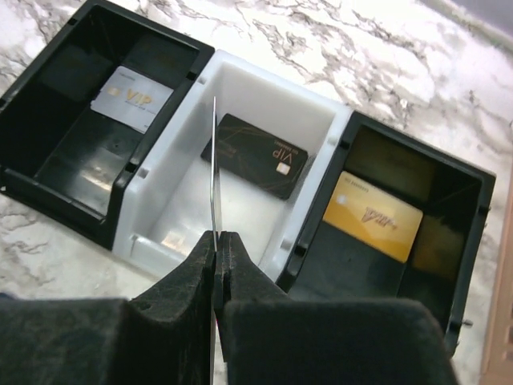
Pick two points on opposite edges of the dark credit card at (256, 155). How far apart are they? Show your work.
True span ~ 5.1 cm
Edges: (245, 179), (267, 133)
Span in pixels = sqrt((267 - 245)**2 + (179 - 133)**2) = 51 px
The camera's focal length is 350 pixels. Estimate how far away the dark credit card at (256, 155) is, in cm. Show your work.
Distance from the camera = focal length * true span / span in pixels = 350 * 5.1 / 51 = 35.0 cm
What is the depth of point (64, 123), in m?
0.323
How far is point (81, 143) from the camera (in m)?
0.330
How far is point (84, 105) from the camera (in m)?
0.339
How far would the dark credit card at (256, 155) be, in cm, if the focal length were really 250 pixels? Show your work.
Distance from the camera = focal length * true span / span in pixels = 250 * 5.1 / 51 = 25.0 cm
